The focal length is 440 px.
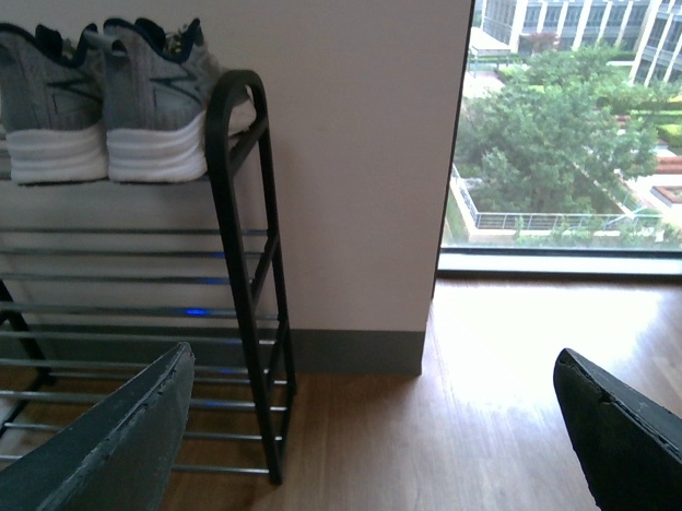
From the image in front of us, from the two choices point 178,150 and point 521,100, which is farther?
point 521,100

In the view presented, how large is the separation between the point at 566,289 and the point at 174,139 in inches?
40.01

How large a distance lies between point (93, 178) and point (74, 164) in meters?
0.019

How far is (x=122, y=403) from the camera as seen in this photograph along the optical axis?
0.076 meters

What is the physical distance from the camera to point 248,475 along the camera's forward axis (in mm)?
653

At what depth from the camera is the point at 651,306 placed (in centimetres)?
102.9

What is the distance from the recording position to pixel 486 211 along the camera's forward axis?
3.582 feet

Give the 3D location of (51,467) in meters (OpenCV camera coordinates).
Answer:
(-0.042, 0.031, 0.062)

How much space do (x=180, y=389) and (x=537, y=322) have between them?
39.07 inches

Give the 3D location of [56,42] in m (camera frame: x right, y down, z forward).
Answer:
(-0.246, -0.185, 0.374)

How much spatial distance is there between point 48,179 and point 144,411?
372 millimetres

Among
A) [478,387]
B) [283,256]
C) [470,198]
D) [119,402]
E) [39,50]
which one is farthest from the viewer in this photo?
[470,198]

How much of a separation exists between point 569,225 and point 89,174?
1.078m

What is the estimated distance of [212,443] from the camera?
69.4cm

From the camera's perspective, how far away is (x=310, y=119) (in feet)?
1.671

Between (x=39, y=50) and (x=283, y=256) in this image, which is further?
(x=283, y=256)

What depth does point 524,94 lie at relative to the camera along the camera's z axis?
37.00 inches

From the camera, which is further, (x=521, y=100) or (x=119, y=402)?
(x=521, y=100)

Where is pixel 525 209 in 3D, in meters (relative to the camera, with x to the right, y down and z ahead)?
(0.457, -0.115, 1.081)

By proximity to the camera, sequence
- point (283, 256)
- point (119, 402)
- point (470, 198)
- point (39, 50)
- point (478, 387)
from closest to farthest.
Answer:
point (119, 402), point (39, 50), point (283, 256), point (478, 387), point (470, 198)

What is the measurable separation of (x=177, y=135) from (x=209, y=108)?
35mm

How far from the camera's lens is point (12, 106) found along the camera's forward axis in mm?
350

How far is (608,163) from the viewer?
1008 millimetres
